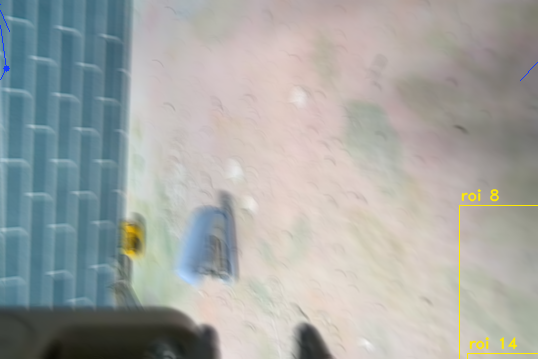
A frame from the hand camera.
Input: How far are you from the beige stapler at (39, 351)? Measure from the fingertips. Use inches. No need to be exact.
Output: about 2 inches
